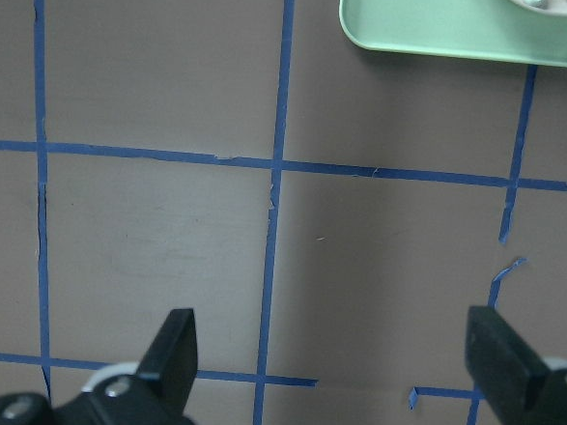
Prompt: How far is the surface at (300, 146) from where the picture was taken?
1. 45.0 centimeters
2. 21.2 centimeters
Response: 1.

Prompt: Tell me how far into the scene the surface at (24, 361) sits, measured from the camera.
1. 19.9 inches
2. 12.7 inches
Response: 1.

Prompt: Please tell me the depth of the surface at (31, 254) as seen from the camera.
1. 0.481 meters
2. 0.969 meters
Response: 1.

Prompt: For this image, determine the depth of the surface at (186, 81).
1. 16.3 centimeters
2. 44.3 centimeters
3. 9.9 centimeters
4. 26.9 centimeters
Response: 2.

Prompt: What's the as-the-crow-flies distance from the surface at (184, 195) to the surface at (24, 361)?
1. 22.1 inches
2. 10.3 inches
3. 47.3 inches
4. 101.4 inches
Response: 2.

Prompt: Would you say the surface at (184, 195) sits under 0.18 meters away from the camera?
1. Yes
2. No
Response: 2.

